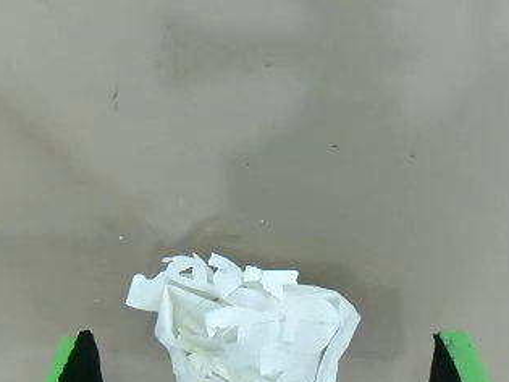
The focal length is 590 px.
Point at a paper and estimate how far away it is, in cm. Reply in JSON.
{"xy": [254, 339], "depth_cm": 12.9}
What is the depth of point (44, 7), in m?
0.14
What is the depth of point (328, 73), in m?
0.14
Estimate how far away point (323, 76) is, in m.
0.14
